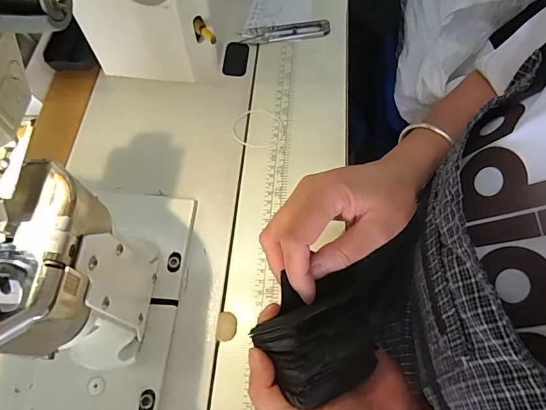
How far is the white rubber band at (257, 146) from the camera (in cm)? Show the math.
Endpoints: (231, 131), (285, 131)
True span ≈ 5.9 cm
Apparent span = 285 - 231 = 54 px
Focal length ≈ 410 px
Depth = focal length · true span / apparent span = 410 · 5.9 / 54 = 44.8 cm
